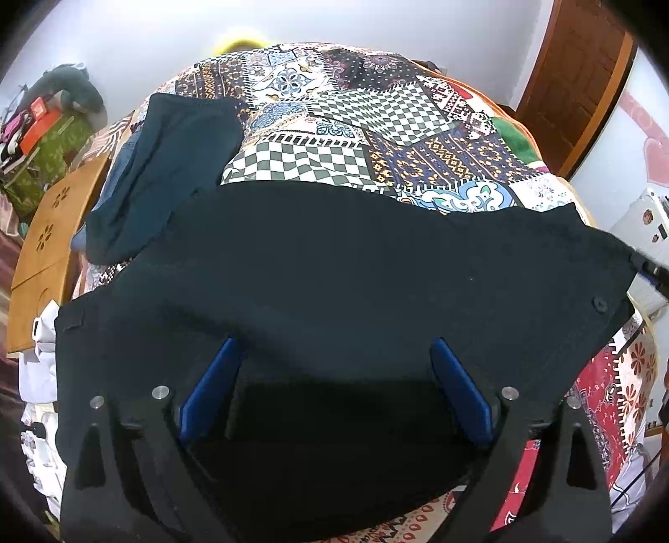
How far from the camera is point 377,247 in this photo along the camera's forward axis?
0.166 meters

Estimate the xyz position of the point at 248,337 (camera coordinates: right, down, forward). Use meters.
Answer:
(-0.045, 0.035, 0.124)

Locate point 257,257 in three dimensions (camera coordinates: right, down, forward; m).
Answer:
(-0.048, -0.008, 0.153)

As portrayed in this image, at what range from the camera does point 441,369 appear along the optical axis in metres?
0.099

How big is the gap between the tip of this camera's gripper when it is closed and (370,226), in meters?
0.082

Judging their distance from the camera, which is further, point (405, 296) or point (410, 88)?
point (410, 88)

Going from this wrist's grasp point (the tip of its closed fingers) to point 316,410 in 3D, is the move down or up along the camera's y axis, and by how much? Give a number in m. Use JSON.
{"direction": "down", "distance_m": 0.031}

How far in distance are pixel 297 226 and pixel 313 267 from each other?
0.109 feet

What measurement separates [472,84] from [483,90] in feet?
0.441

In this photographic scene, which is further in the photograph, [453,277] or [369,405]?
[453,277]

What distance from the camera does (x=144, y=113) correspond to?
39.2 centimetres

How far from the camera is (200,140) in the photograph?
337 mm

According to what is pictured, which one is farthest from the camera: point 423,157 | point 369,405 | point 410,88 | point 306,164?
point 410,88

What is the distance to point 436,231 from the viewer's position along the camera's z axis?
0.603ft

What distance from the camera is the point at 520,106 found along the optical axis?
141.3 cm

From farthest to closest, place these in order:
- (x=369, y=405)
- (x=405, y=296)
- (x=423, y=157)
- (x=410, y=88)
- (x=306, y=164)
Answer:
(x=410, y=88) → (x=423, y=157) → (x=306, y=164) → (x=405, y=296) → (x=369, y=405)

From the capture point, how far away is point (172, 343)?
0.387 feet

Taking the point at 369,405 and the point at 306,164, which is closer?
the point at 369,405

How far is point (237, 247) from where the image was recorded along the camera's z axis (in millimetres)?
157

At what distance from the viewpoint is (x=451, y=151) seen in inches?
13.64

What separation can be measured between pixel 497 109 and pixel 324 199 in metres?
0.483

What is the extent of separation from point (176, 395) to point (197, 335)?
6.3 cm

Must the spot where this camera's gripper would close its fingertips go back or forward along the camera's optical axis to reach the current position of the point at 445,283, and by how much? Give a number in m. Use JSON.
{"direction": "forward", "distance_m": 0.025}

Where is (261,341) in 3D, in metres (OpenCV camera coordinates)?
(-0.038, 0.037, 0.123)

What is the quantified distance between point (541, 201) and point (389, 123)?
29.2 cm

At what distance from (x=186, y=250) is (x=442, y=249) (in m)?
0.183

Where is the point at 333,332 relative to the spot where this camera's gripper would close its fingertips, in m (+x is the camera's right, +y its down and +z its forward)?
(-0.001, -0.003, -0.002)
